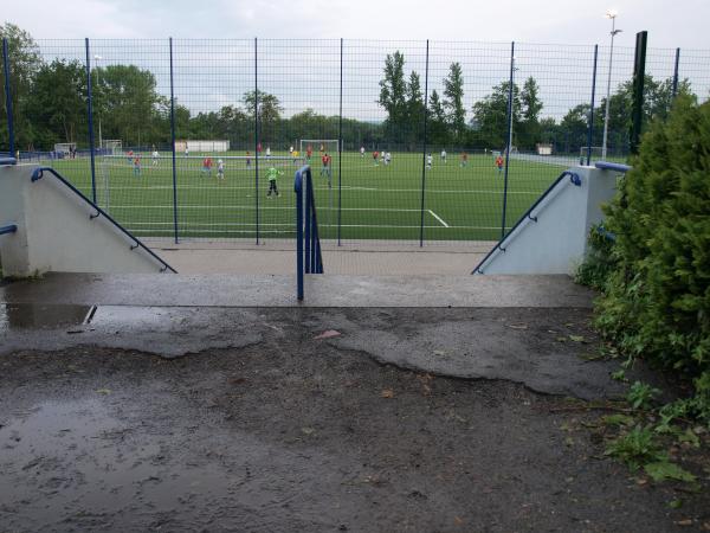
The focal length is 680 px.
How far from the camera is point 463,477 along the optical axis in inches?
118

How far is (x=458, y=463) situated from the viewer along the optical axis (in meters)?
3.10

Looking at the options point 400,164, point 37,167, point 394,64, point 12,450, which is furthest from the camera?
point 400,164

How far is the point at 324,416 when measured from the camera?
3.58 m

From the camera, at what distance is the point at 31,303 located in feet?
17.9

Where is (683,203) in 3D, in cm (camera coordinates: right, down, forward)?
(177, -34, 367)

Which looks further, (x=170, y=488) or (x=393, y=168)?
(x=393, y=168)

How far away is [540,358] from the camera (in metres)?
4.38

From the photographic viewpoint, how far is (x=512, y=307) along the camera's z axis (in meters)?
5.52

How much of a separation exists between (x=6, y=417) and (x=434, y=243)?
41.5 ft

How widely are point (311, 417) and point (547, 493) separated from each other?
126 cm

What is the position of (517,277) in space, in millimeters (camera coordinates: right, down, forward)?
(1577, 109, 6602)

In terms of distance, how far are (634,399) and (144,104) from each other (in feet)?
49.9

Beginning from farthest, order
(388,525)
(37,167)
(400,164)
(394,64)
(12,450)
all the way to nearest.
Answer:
(400,164), (394,64), (37,167), (12,450), (388,525)

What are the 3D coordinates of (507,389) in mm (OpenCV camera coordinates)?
(875, 705, 3918)

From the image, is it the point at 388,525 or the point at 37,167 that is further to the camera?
the point at 37,167

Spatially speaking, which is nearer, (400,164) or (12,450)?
(12,450)

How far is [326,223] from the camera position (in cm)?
2030

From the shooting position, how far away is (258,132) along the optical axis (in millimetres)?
15773

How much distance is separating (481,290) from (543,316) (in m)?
0.90

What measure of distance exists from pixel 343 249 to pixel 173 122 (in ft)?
16.2

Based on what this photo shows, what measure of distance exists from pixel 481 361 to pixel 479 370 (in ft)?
0.48

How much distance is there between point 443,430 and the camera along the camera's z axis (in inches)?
135
